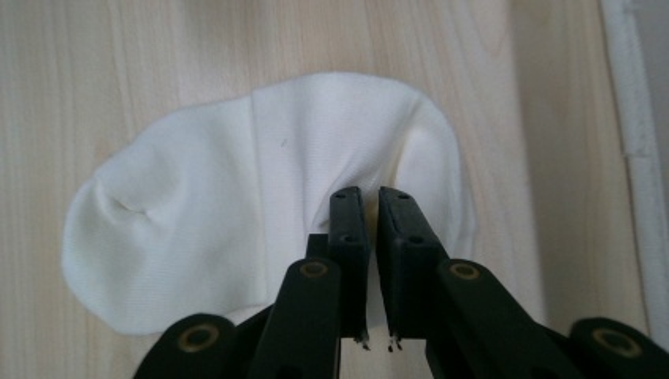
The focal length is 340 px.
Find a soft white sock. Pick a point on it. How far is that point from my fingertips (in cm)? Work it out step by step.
Where the fingertips would meet: at (361, 209), depth: about 11.2 cm
Soft white sock: at (237, 196), depth: about 14.0 cm
Ahead = object depth - fingertip depth = 14.0 - 11.2 = 2.8 cm
Right of the fingertips: about -4.8 cm
Down from the fingertips: about -0.4 cm
Distance = sqrt(ahead^2 + right^2 + down^2) = sqrt(2.8^2 + (-4.8)^2 + (-0.4)^2) = 5.6 cm
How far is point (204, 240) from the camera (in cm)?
13.9
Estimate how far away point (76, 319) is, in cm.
14.0
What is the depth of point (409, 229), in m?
0.077
